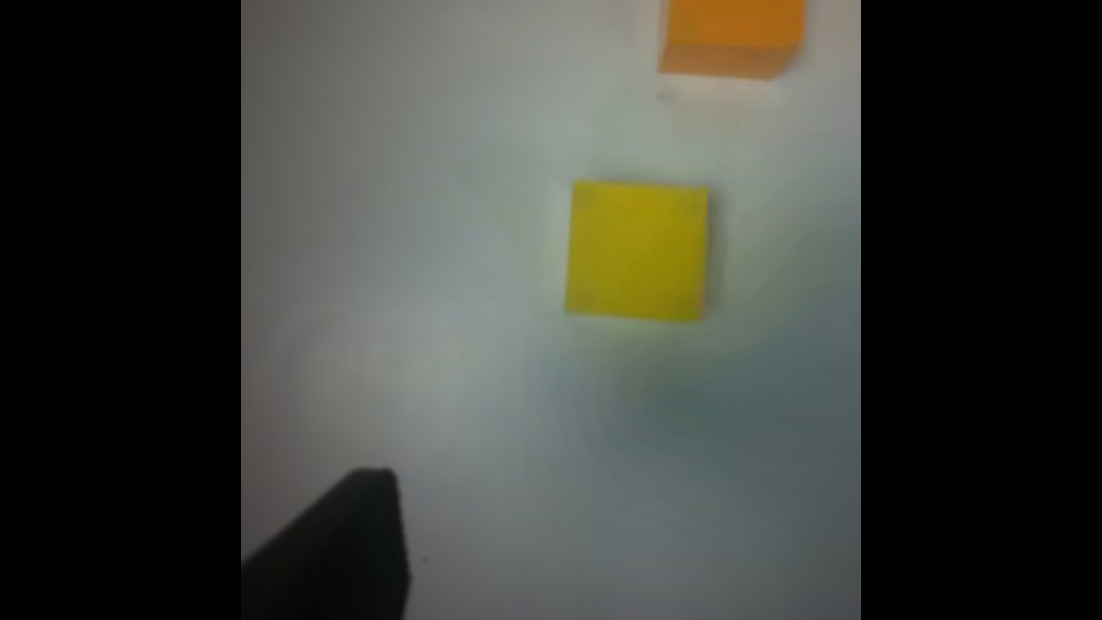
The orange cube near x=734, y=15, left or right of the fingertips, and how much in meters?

right 0.038

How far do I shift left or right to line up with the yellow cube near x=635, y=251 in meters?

right 0.007

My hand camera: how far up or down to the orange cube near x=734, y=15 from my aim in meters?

up 0.054

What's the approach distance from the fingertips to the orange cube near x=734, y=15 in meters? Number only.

0.162

